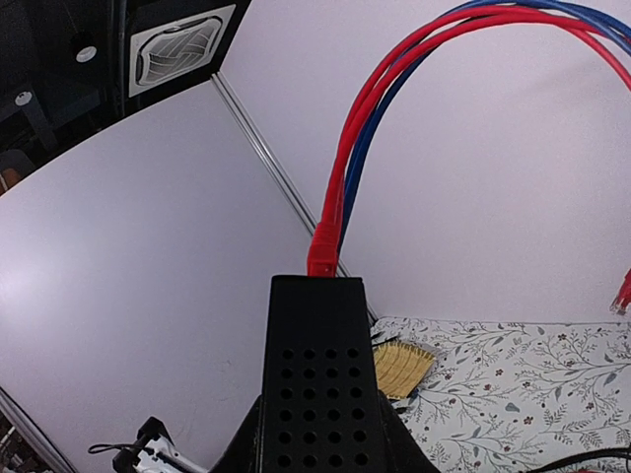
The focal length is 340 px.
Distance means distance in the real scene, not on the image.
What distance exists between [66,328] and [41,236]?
243mm

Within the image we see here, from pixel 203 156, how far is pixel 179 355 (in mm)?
553

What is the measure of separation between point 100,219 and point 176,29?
2251 millimetres

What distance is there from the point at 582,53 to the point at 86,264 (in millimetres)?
1066

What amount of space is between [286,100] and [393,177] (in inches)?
13.42

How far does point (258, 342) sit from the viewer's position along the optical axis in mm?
914

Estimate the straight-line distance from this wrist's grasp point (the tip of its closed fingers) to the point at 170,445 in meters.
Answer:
0.39

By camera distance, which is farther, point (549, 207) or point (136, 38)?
point (136, 38)

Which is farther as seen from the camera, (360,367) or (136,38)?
(136,38)

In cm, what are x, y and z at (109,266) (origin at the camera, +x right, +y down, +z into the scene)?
(-52.8, 8.1, 74.4)

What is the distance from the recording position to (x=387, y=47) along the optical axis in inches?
20.52

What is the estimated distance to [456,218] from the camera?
63.1cm

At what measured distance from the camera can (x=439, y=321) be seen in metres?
0.84

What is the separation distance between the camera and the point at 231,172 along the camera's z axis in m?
0.94

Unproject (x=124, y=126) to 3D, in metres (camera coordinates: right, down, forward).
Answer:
(-0.532, -0.299, 0.792)

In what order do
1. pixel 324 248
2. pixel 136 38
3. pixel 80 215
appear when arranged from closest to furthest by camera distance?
pixel 324 248 < pixel 80 215 < pixel 136 38

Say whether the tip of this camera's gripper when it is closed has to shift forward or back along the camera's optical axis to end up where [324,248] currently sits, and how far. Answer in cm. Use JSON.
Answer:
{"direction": "forward", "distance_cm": 1.8}

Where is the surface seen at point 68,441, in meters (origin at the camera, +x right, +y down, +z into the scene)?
(-0.654, 0.545, 0.596)

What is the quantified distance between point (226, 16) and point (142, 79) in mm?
951

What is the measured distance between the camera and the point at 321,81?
680 mm

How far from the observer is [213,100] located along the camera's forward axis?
93.4 cm

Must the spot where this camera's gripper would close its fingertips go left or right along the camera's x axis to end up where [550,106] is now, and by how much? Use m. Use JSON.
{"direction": "right", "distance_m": 0.333}

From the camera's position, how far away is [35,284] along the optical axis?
0.63 metres

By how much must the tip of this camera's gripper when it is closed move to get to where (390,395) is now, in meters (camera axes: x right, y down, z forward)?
(0.157, 0.292, 0.559)

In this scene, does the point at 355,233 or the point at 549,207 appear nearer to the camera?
the point at 549,207

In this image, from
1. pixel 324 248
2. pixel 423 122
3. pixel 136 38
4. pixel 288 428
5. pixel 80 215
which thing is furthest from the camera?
pixel 136 38

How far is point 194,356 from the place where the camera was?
820 millimetres
